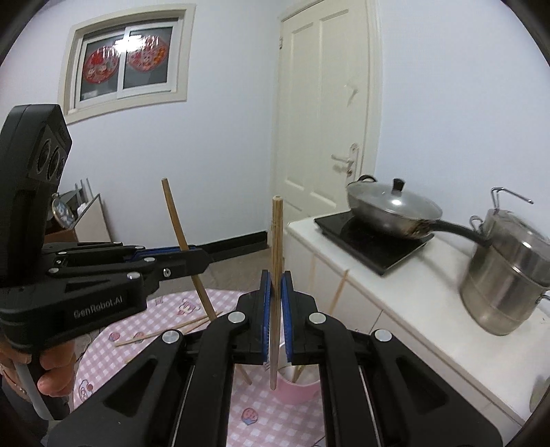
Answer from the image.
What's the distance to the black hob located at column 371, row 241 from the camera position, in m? 0.530 m
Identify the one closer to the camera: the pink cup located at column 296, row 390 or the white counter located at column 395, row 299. the pink cup
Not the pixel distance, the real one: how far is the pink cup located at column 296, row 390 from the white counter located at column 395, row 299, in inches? 11.6 in
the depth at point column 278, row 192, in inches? 66.3 in
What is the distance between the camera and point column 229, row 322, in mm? 74 mm
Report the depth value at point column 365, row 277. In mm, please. 456 mm
